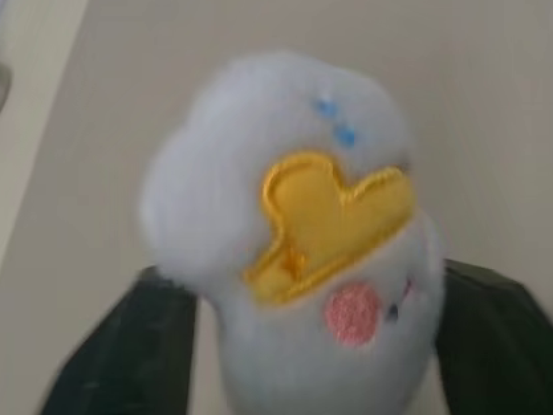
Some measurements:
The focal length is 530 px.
<question>Work out how far the charm at pixel (303, 261) is from the camera's viewpoint. In inches, please.</question>
<answer>I'd estimate 3.1 in.</answer>
<question>For this image, determine the depth of the spot at pixel (277, 141). In inches, please.</question>
<answer>Maybe 3.2 in.</answer>
<question>Tell me the distance between the camera and the spot at pixel (407, 272). In inches, please.</question>
<answer>Approximately 3.2 in.</answer>
